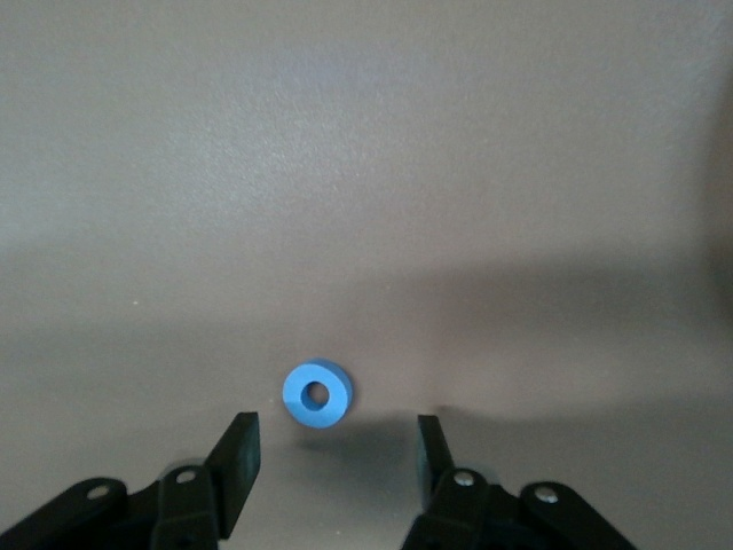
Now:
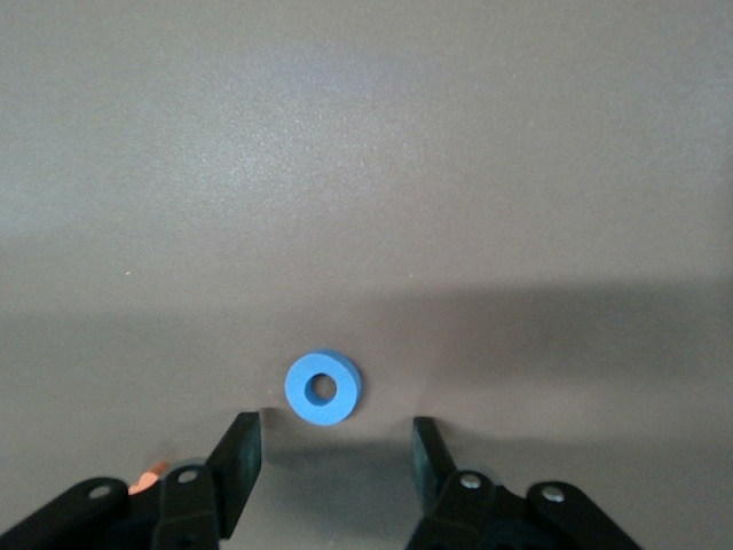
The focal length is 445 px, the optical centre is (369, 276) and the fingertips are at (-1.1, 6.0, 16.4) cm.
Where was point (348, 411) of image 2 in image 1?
[341, 414]
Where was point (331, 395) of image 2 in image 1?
[325, 401]
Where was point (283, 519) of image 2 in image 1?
[287, 514]
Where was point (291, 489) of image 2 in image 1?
[292, 486]
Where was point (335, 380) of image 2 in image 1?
[327, 388]
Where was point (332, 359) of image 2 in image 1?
[324, 368]
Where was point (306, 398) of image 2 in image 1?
[302, 403]
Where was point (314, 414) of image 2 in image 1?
[310, 418]
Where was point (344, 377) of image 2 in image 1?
[335, 384]
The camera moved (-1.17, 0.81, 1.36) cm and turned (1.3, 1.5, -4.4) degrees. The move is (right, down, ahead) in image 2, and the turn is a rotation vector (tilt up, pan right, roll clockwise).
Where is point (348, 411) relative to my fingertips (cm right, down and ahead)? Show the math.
Match in image 1: (341, 414)
Lens distortion: small
Corrected for the turn = (341, 414) rotated by (-1.3, -1.5, 4.4) degrees = (318, 422)
Shift in x = 318 - 348 = -30 px
Pixels from centre = 318 - 369 = -51 px
Depth = (focal length * move right - pixels from centre * move ahead) / shift = (445 * (-1.17) - (-51) * 1.36) / (-30) = (-520.65 - (-69.36)) / (-30) = -451.29 / (-30) = 15.0 cm
Right of the camera = (x - centre x) * depth / focal length = (348 - 369) * 15.0 / 445 = -0.7 cm
Down from the camera = (y - centre y) * depth / focal length = (411 - 276) * 15.0 / 445 = 4.6 cm
From the fingertips = (right, down, depth) - fingertips = (-0.7, 4.6, 15.0) - (-1.1, 6.0, 16.4) = (0.4, -1.4, -1.4) cm
If I closed now, would that point be between the fingertips? maybe
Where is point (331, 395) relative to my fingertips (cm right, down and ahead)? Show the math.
Match in image 1: (325, 401)
Lens distortion: small
Corrected for the turn = (325, 401) rotated by (-1.3, -1.5, 4.4) degrees = (303, 408)
Shift in x = 303 - 331 = -28 px
Pixels from centre = 303 - 369 = -66 px
Depth = (focal length * move right - pixels from centre * move ahead) / shift = (445 * (-1.17) - (-66) * 1.36) / (-28) = (-520.65 - (-89.76)) / (-28) = -430.89 / (-28) = 15.4 cm
Right of the camera = (x - centre x) * depth / focal length = (331 - 369) * 15.4 / 445 = -1.3 cm
Down from the camera = (y - centre y) * depth / focal length = (395 - 276) * 15.4 / 445 = 4.1 cm
From the fingertips = (right, down, depth) - fingertips = (-1.3, 4.1, 15.4) - (-1.1, 6.0, 16.4) = (-0.2, -1.9, -1.0) cm
If I closed now, would that point be between the fingertips? no
